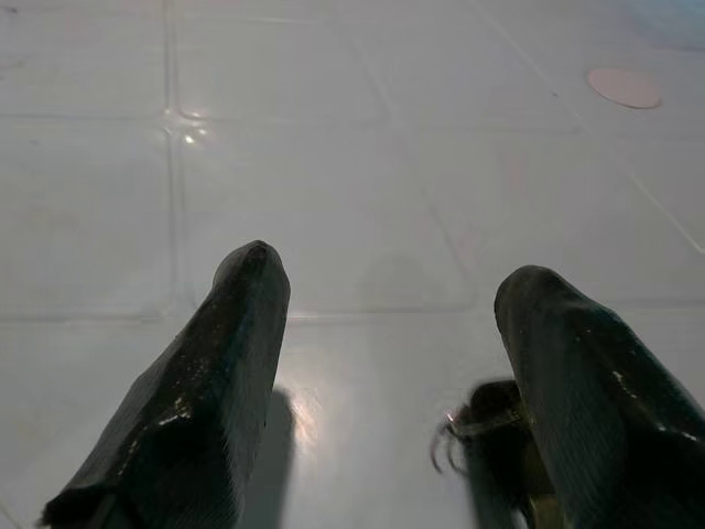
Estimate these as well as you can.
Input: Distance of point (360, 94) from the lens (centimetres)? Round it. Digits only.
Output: 24
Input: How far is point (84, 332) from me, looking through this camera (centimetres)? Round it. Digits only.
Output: 13
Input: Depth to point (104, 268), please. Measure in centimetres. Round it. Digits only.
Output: 15
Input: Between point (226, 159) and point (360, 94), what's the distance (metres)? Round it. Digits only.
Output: 0.09
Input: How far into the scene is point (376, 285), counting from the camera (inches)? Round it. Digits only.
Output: 6
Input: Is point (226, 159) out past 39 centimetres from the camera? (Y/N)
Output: N.
